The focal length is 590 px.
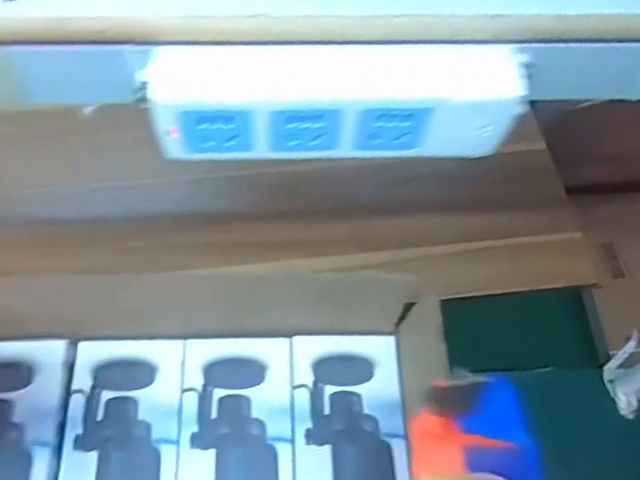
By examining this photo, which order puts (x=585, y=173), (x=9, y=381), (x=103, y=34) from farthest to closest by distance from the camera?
(x=585, y=173) > (x=9, y=381) > (x=103, y=34)

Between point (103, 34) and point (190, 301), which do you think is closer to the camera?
point (103, 34)

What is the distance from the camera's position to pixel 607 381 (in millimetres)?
815

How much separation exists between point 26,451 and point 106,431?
0.077 m

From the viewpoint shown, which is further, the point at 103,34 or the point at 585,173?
the point at 585,173

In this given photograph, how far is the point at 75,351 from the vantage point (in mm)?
622

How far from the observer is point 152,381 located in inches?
24.24

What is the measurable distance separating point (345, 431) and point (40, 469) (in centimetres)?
30.3

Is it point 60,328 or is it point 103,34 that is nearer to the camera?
point 103,34

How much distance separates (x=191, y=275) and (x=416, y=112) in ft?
1.406

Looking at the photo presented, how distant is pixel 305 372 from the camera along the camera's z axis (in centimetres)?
62.8

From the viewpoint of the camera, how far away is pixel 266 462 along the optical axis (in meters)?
0.584

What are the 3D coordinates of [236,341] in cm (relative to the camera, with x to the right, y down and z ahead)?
(-9.0, 11.0, 63.3)

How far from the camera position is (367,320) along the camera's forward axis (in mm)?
667

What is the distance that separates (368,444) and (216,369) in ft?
0.571

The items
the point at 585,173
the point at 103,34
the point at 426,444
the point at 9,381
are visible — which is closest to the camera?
the point at 103,34

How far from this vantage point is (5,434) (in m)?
0.570

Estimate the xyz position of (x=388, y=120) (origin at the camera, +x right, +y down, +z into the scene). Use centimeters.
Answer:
(3.3, -5.7, 28.4)

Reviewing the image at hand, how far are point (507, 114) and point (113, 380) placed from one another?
498 millimetres

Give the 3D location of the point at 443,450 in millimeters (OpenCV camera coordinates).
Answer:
(89, 152, 430)

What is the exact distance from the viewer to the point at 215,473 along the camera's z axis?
0.577 m

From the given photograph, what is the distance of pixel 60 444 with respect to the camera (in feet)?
1.897

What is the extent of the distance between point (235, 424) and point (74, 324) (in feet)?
0.652
